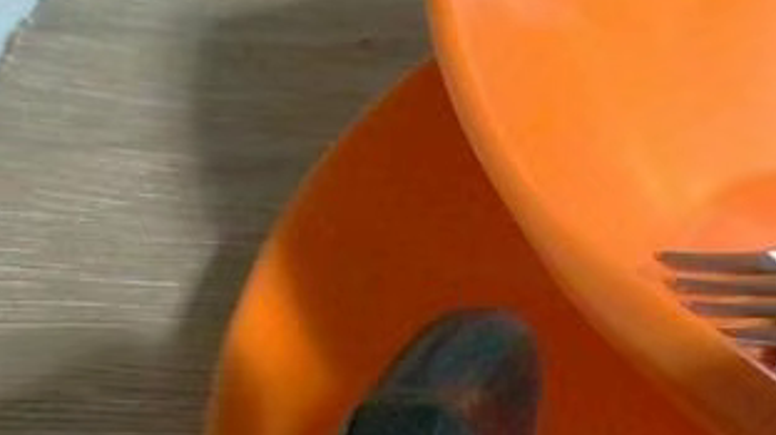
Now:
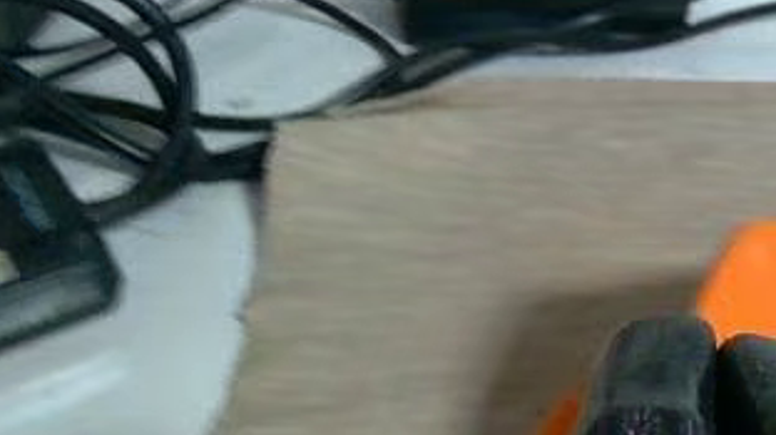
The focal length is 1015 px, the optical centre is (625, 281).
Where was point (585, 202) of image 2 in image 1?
out of view
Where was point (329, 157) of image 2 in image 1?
out of view
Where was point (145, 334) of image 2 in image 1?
out of view
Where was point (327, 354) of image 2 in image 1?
out of view
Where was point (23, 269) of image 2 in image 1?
out of view
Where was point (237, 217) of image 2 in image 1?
out of view
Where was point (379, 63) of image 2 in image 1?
out of view
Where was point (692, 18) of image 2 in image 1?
out of view
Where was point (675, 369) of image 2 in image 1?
on the gripper
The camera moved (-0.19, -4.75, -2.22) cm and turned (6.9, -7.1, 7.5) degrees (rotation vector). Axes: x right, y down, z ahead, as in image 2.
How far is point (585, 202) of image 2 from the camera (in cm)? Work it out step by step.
Same point in image 1: out of view, so can't triangulate
Depth ≈ 34.2 cm
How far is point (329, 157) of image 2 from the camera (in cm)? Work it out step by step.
Same point in image 1: out of view, so can't triangulate
Depth ≈ 33.7 cm
